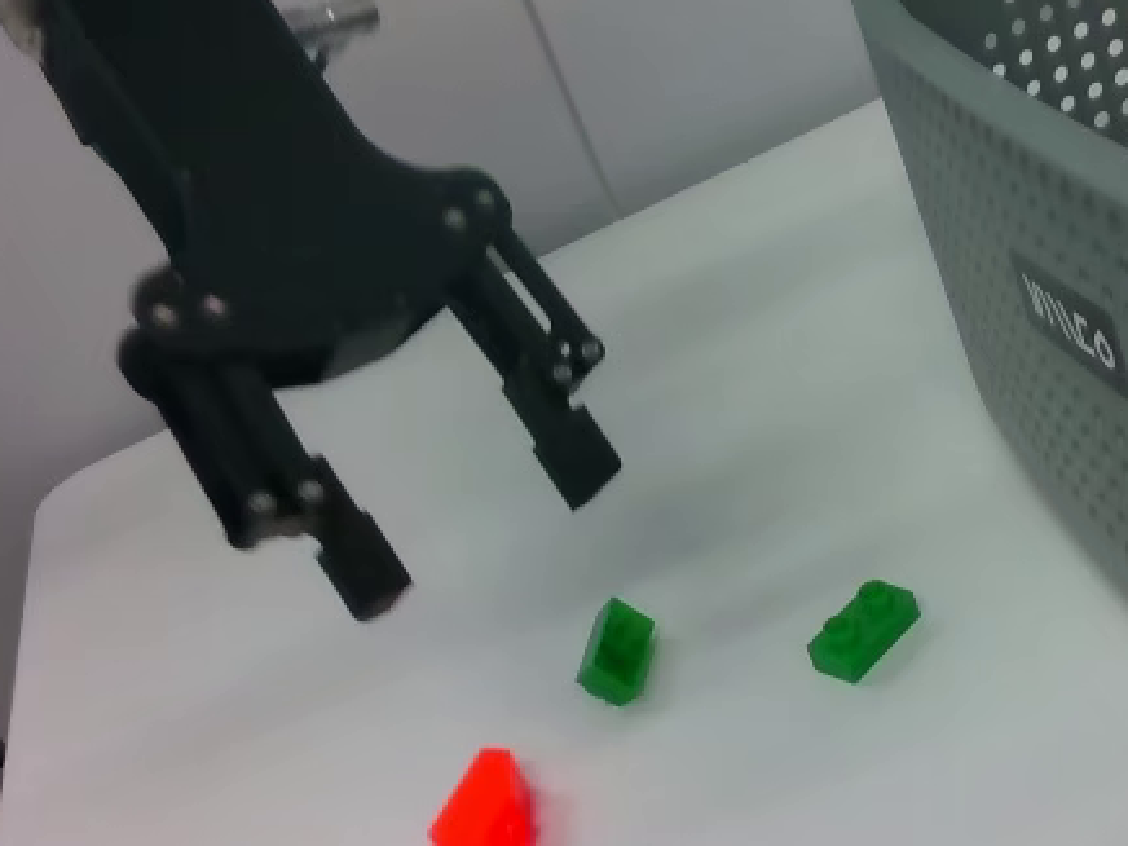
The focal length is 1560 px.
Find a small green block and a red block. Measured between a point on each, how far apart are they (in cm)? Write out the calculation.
Small green block: pixel (878, 619), depth: about 44.7 cm
Red block: pixel (485, 829), depth: about 42.3 cm
Difference across the image: about 12.0 cm
Depth difference = 44.7 - 42.3 = 2.4 cm
Straight-line distance = sqrt(difference across the image^2 + depth difference^2) = sqrt(12.0^2 + 2.4^2) = 12.2 cm
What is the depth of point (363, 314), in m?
0.361
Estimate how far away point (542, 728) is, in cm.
47.4
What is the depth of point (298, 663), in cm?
55.1
